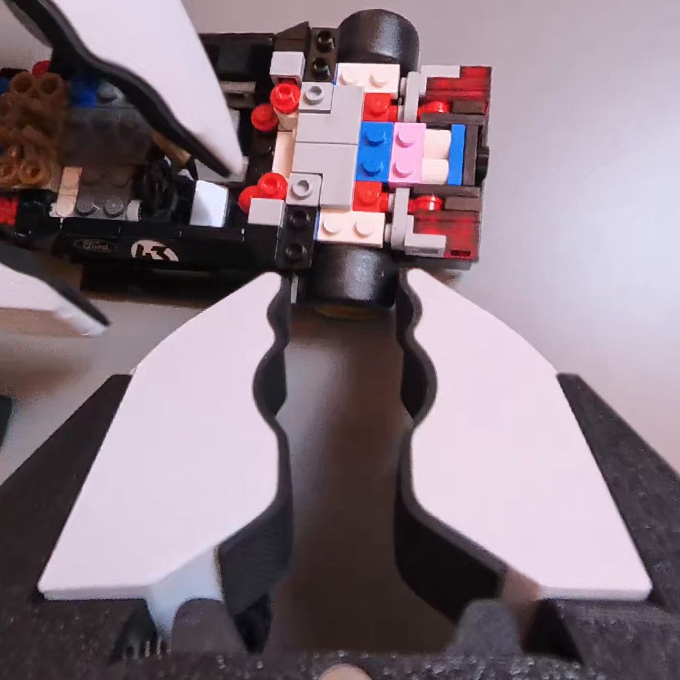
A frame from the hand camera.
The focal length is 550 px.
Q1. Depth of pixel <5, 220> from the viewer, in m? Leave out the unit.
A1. 0.148

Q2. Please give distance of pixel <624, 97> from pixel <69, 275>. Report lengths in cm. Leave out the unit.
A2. 17.0

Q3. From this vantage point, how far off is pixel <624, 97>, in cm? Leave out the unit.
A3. 15.3

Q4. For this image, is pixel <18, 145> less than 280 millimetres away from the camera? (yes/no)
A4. Yes

